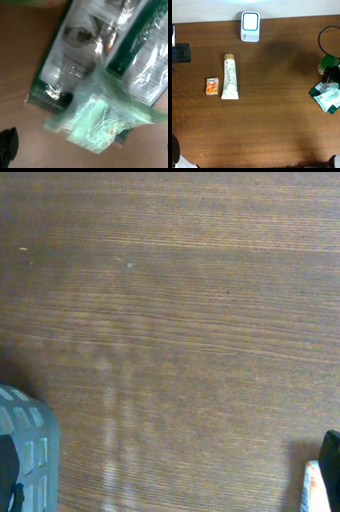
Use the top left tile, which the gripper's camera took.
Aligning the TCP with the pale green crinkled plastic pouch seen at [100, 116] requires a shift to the right.
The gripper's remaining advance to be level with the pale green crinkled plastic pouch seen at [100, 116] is 46 mm.
